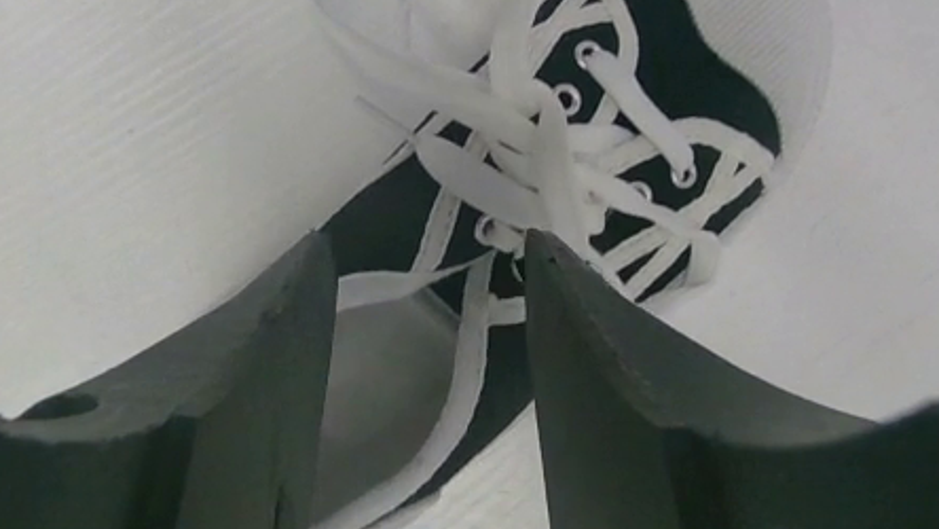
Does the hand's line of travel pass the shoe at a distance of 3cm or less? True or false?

False.

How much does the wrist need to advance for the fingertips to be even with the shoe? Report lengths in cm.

7.1cm.

